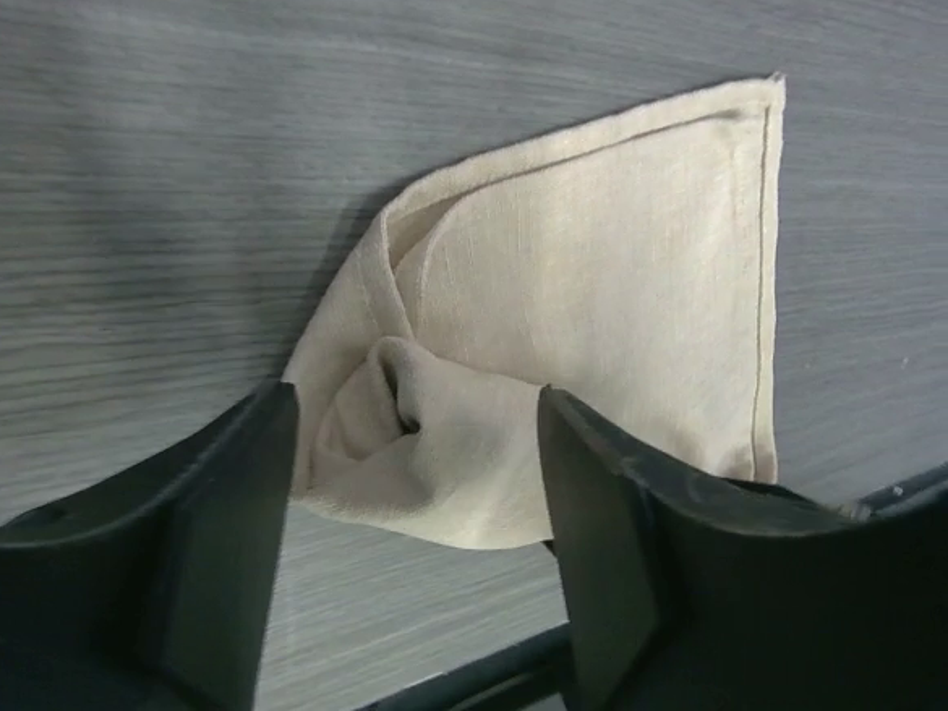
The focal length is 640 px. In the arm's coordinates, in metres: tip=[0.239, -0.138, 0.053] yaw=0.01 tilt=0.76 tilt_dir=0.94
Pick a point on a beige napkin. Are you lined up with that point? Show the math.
Beige napkin: at (593, 258)
Going straight down, the gripper lands at: (352, 356)
Offset right in the image ≈ 0.092 m
Offset up in the image ≈ 0.020 m
Image right, in the arm's axes = (cos(yaw), sin(yaw)) = (cos(0.01), sin(0.01)) = (1.000, 0.010)
Image up, in the arm's axes = (-sin(yaw), cos(yaw)) = (-0.010, 1.000)
Move = offset right × image right + offset up × image up = 0.092 × (1.000, 0.010) + 0.020 × (-0.010, 1.000) = (0.092, 0.021) m
New position = tip + move = (0.239, -0.138) + (0.092, 0.021) = (0.331, -0.117) m
Distance to move = √(0.092² + 0.021²) = 0.094 m
Lined up (within 0.02 m)? 0.094 ≥ 0.02, so no
